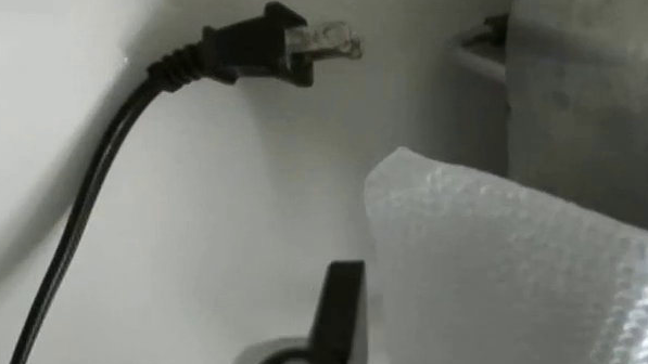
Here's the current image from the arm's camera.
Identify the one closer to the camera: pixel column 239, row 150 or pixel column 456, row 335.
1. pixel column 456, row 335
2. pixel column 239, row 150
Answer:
1. pixel column 456, row 335
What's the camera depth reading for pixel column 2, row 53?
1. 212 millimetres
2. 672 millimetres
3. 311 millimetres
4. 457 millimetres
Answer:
1. 212 millimetres
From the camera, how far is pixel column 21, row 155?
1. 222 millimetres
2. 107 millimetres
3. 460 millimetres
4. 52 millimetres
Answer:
1. 222 millimetres
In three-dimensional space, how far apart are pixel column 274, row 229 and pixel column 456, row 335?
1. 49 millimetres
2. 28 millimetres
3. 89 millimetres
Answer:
3. 89 millimetres
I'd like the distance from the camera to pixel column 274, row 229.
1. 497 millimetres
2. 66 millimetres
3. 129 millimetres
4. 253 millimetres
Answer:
4. 253 millimetres
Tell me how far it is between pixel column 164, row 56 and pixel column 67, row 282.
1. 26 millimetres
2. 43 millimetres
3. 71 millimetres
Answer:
3. 71 millimetres
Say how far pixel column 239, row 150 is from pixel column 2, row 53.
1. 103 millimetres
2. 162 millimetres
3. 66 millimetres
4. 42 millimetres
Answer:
3. 66 millimetres
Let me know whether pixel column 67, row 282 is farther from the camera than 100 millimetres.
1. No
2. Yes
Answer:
2. Yes
